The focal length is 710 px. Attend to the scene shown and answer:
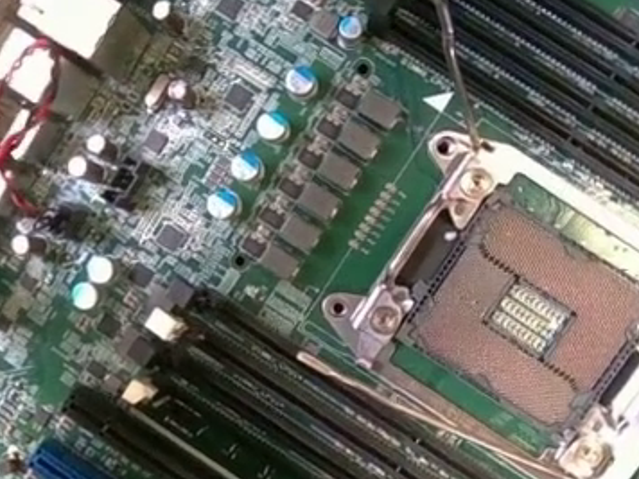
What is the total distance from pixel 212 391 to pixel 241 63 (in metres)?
0.098

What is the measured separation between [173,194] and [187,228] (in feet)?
0.037

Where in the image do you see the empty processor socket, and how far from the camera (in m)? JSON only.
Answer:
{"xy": [537, 305], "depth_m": 0.206}

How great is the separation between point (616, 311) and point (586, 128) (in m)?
0.053

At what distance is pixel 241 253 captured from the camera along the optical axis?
21.2 cm

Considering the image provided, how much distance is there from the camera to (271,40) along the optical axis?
213 mm

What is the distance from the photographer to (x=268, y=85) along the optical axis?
0.213 meters

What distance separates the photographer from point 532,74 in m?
0.205

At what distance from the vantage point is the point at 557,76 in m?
0.204

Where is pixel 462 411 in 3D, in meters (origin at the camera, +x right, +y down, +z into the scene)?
(0.042, 0.051, 0.206)

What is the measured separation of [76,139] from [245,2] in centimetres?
6.5

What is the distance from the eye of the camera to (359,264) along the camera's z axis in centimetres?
21.0

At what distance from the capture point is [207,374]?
206 millimetres

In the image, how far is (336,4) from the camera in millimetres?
213

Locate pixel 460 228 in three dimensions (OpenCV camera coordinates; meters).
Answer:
(0.040, -0.003, 0.208)
